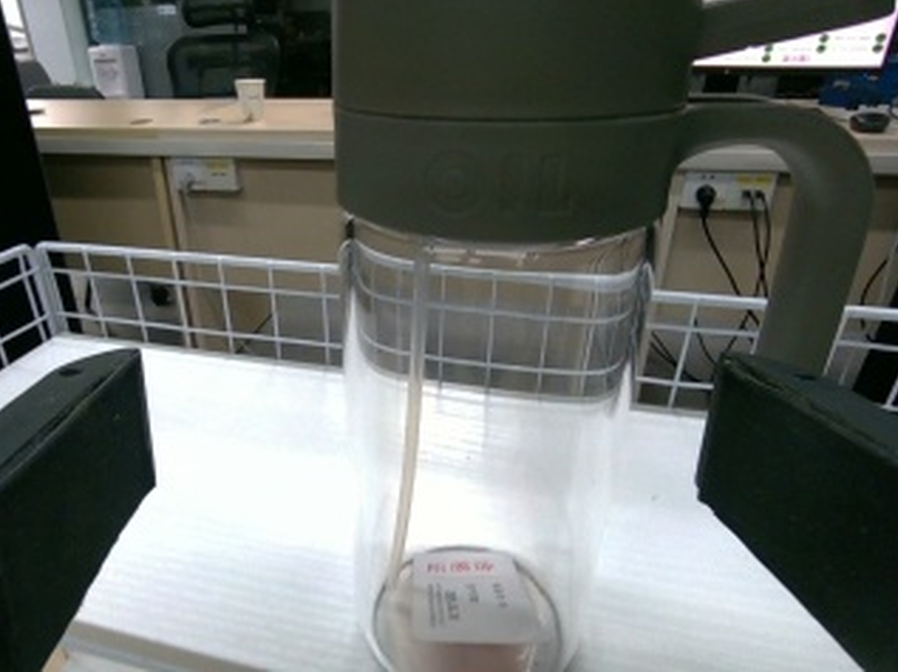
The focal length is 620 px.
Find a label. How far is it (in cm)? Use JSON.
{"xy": [474, 608], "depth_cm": 13.1}
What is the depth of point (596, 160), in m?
0.089
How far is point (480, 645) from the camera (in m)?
0.136
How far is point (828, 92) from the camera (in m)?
1.505
